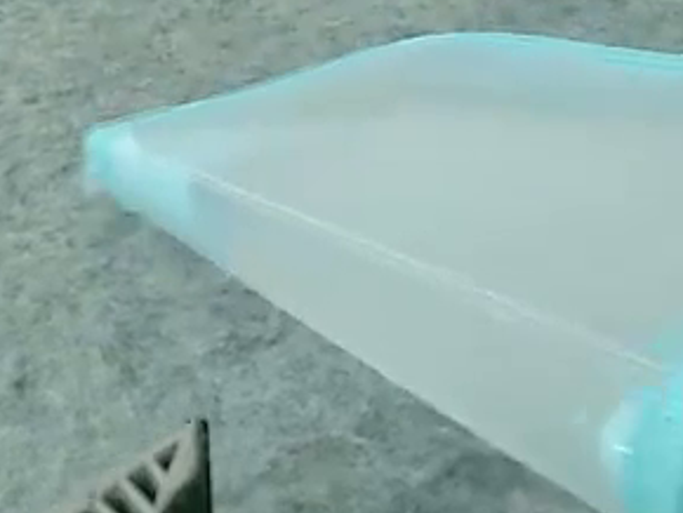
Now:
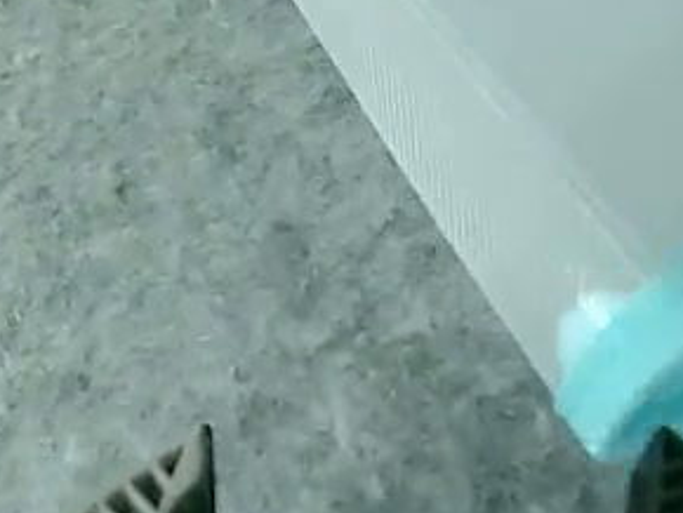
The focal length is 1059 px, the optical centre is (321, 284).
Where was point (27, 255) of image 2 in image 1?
out of view
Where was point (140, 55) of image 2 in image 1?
[63, 260]
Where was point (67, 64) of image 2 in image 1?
out of view
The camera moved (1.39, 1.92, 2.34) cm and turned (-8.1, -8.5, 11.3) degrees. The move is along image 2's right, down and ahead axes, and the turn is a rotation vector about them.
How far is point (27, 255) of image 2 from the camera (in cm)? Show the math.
In image 1: out of view, so can't triangulate
Estimated depth ≈ 24.3 cm
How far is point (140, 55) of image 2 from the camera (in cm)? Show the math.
In image 1: (63, 260)
Lens distortion: small
Without the rotation = (63, 260) rotated by (8.1, 8.5, -11.3) degrees = (208, 147)
Shift in y = 147 − 55 = 92 px
Pixels from centre = 147 − 284 = -137 px
Depth = (focal length × move down − pixels from centre × move ahead) ÷ shift = (1059 × 1.92 − (-137) × 2.34) ÷ 92 = (2033.28 − (-320.58)) ÷ 92 = 2353.86 ÷ 92 = 25.6 cm
